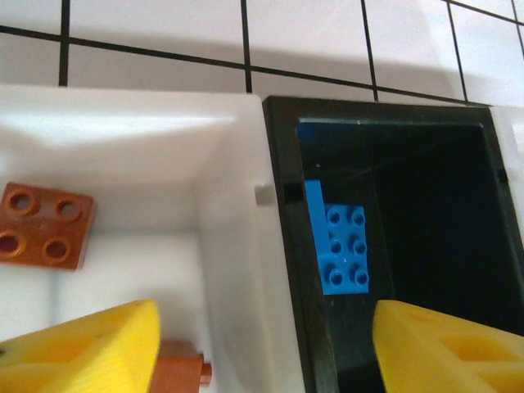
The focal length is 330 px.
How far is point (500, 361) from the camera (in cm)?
6.1
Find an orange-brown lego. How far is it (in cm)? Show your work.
Pixel: (44, 221)
Edges: (37, 265), (50, 189)
Span in pixels = √((50 - 37)² + (265 - 189)²) = 77 px
Actual span ≈ 3.0 cm
Distance from the camera = focal length · actual span / span in pixels = 330 · 3.0 / 77 = 12.9 cm
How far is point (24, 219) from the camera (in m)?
0.124
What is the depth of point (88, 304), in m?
0.146
